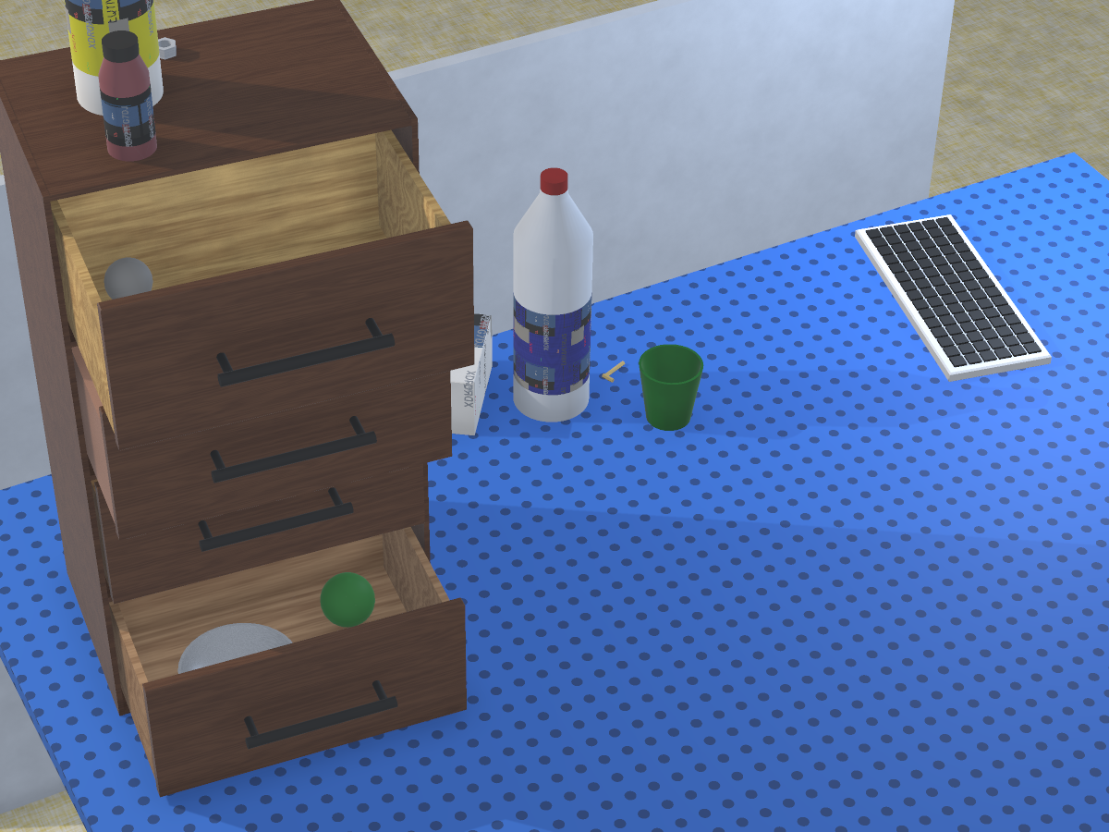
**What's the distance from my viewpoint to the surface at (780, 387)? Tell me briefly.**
Somewhere near 2.87 m.

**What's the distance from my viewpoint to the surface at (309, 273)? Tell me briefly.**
Somewhere near 2.00 m.

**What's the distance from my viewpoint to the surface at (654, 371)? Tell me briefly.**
Somewhere near 2.81 m.

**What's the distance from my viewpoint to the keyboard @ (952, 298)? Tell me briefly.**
Somewhere near 2.98 m.

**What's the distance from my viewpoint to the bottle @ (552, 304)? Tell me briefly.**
Somewhere near 2.71 m.

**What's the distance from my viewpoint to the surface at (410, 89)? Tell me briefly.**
Somewhere near 3.06 m.

